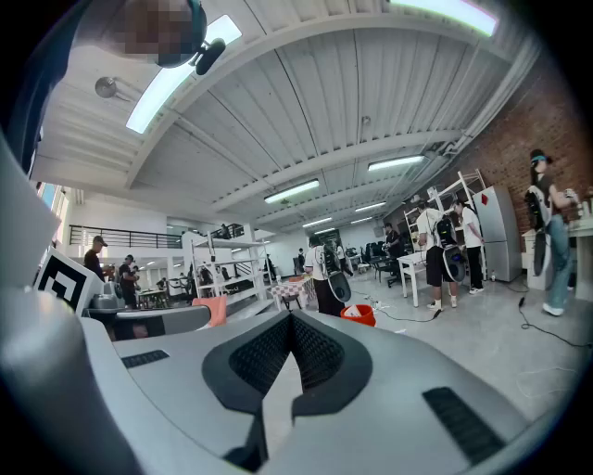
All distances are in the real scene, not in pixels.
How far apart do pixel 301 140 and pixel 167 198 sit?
276.6 cm

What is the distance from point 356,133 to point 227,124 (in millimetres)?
1811

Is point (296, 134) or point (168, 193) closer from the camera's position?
point (296, 134)

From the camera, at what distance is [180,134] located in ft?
3.729

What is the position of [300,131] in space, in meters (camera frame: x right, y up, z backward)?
(0.098, 1.489, -1.614)

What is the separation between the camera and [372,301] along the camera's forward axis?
7.353 ft

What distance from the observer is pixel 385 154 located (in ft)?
7.419

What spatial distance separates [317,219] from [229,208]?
3.165 meters

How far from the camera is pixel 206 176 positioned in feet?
6.673

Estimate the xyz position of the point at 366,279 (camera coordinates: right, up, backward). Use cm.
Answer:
(227.4, -120.6, -399.4)

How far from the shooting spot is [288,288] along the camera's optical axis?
2.274 metres

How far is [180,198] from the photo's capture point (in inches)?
92.04

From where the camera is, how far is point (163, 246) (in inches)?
217.37

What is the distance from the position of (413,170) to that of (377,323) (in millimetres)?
3703

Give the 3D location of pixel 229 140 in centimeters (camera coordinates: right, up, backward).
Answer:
(-83.8, 131.3, -150.5)

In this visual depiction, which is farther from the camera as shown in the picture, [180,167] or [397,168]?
[397,168]

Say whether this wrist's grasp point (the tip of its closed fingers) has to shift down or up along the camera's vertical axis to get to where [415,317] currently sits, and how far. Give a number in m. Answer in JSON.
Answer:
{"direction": "down", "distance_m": 0.994}

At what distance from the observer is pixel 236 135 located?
4.810 ft

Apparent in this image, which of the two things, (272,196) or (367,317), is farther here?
(272,196)

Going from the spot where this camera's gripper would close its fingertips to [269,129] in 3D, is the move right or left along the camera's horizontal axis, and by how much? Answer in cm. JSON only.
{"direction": "left", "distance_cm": 30.2}

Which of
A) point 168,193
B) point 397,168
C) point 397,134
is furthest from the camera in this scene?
point 397,168

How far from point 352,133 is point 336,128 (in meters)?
0.300

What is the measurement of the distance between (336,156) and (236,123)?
62.19 inches

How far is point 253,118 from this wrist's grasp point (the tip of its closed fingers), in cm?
193.7

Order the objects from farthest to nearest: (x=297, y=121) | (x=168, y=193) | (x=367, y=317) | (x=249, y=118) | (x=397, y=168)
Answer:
1. (x=397, y=168)
2. (x=168, y=193)
3. (x=297, y=121)
4. (x=249, y=118)
5. (x=367, y=317)

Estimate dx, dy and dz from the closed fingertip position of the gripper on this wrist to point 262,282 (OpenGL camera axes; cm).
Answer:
(-89.1, -115.6, -383.6)

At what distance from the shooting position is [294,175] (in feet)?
7.651
